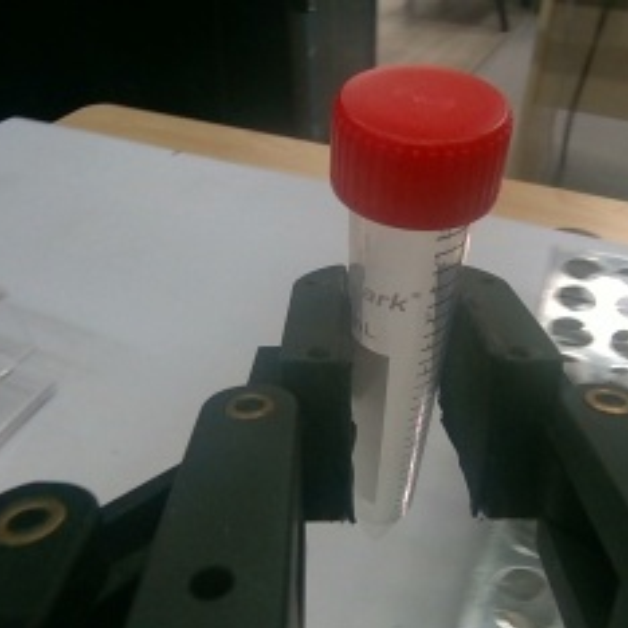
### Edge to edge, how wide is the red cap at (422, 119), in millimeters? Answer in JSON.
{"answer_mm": 19}

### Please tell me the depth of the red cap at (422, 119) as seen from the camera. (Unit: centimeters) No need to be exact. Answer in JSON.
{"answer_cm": 6}

